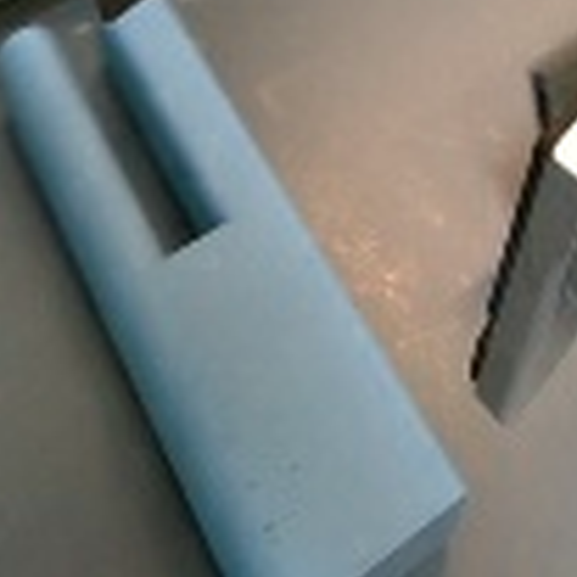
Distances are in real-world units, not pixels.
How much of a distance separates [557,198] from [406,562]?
4.39 inches

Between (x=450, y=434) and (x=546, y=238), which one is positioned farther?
(x=450, y=434)

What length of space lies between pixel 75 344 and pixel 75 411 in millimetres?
15

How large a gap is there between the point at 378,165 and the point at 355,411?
0.260 ft

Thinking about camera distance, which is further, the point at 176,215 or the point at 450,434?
the point at 176,215

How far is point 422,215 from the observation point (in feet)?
0.836

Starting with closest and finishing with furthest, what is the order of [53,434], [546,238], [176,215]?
[546,238] → [53,434] → [176,215]

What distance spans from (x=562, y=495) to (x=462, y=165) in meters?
0.082

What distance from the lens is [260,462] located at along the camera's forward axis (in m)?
0.192

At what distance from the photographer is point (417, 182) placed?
26.1cm

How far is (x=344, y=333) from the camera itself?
0.689 feet

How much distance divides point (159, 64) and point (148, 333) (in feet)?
0.221

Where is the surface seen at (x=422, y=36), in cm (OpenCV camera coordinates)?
(4.3, -6.1, 28.9)

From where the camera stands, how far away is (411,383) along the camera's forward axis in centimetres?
22.9

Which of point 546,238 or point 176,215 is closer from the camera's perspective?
point 546,238

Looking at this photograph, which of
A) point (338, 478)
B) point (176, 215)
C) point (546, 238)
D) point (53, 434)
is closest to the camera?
point (546, 238)

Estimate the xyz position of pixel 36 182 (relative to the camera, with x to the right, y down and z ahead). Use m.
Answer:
(-0.072, -0.023, 0.248)

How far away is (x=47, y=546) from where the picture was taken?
20.0 centimetres

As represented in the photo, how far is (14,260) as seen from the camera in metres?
0.235

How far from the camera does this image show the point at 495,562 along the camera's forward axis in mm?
208

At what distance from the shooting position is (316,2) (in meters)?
0.293

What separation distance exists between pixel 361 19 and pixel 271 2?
3.0cm

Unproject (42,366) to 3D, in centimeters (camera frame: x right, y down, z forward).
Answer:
(-6.3, 1.5, 22.1)
